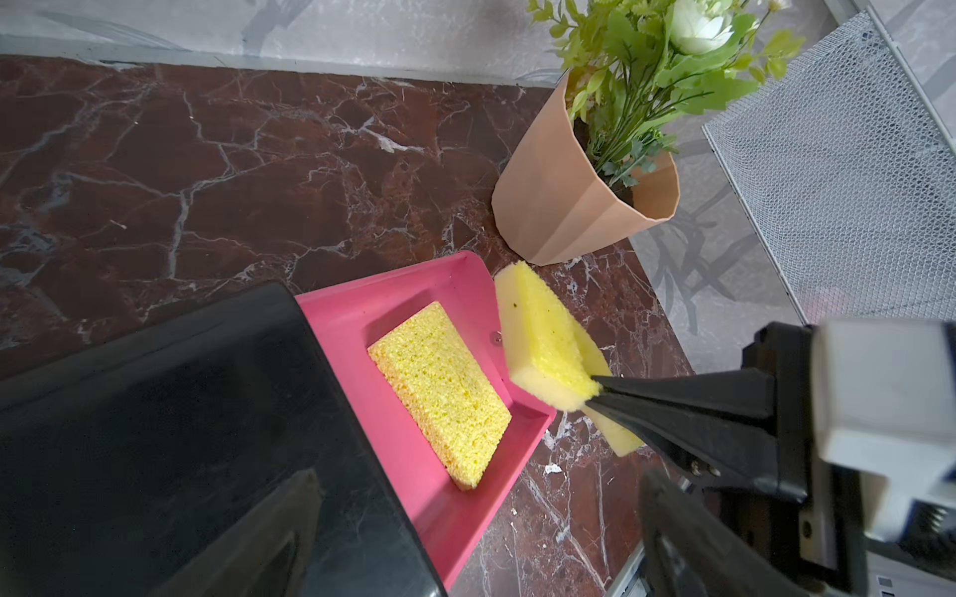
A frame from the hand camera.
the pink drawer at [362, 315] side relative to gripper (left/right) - Left
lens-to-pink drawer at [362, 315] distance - 24.3cm
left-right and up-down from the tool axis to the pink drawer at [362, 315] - 8.2cm left, 3.2cm down
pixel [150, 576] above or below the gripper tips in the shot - Below
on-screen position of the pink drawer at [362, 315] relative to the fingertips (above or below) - Above
